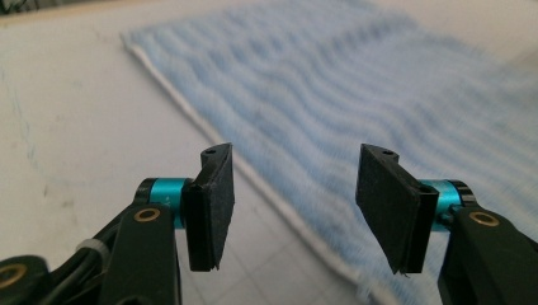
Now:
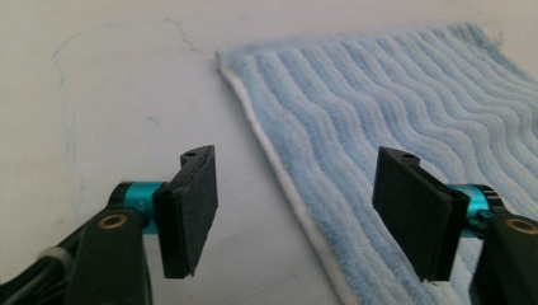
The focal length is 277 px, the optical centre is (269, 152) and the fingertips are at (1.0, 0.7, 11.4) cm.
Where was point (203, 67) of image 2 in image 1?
[112, 47]
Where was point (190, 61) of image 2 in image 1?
[102, 46]
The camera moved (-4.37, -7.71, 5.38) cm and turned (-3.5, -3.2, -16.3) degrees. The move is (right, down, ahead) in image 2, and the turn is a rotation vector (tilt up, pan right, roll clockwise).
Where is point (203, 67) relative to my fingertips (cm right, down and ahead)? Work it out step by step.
Match in image 1: (112, 47)
Lens distortion: small
With the camera's turn undone = (112, 47) rotated by (3.5, 3.2, 16.3) degrees = (165, -8)
Disparity in y = -8 - 67 = -75 px
Pixels from centre = -8 - 152 = -160 px
Depth = (focal length × move down - pixels from centre × move ahead) / disparity = (277 × (-7.71) - (-160) × 5.38) / (-75) = (-2135.67 - (-860.8)) / (-75) = -1274.87 / (-75) = 17.0 cm
Right of the camera = (x - centre x) × depth / focal length = (203 - 269) × 17.0 / 277 = -4.1 cm
Down from the camera = (y - centre y) × depth / focal length = (67 - 152) × 17.0 / 277 = -5.2 cm
From the fingertips = (right, down, depth) - fingertips = (-4.1, -5.2, 17.0) - (1.0, 0.7, 11.4) = (-5.1, -5.9, 5.6) cm
If I closed now, would that point be between the fingertips? no
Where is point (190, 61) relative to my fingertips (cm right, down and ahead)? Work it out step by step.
Match in image 1: (102, 46)
Lens distortion: small
With the camera's turn undone = (102, 46) rotated by (3.5, 3.2, 16.3) degrees = (156, -11)
Disparity in y = -11 - 61 = -72 px
Pixels from centre = -11 - 152 = -163 px
Depth = (focal length × move down - pixels from centre × move ahead) / disparity = (277 × (-7.71) - (-163) × 5.38) / (-72) = (-2135.67 - (-876.94)) / (-72) = -1258.73 / (-72) = 17.5 cm
Right of the camera = (x - centre x) × depth / focal length = (190 - 269) × 17.5 / 277 = -5.0 cm
Down from the camera = (y - centre y) × depth / focal length = (61 - 152) × 17.5 / 277 = -5.7 cm
From the fingertips = (right, down, depth) - fingertips = (-5.0, -5.7, 17.5) - (1.0, 0.7, 11.4) = (-6.0, -6.4, 6.1) cm
If I closed now, would that point be between the fingertips? no
